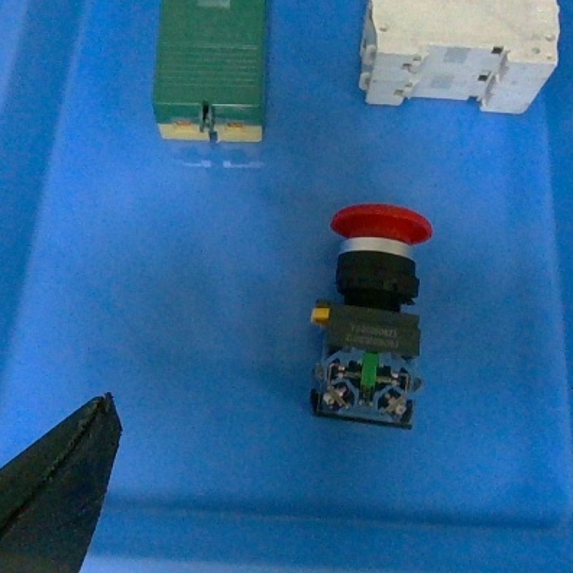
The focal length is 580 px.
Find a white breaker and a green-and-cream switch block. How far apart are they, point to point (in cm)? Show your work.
White breaker: pixel (459, 39), depth ≈ 22.6 cm
Green-and-cream switch block: pixel (210, 48), depth ≈ 23.0 cm
Offset across the image ≈ 9.8 cm
Depth offset = 23.0 - 22.6 = 0.4 cm
Straight-line distance = sqrt(offset across the image^2 + depth offset^2) = sqrt(9.8^2 + 0.4^2) = 9.8 cm
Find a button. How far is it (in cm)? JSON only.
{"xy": [372, 329], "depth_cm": 19.3}
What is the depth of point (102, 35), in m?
0.266
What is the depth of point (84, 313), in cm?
22.7
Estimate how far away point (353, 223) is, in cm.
20.9
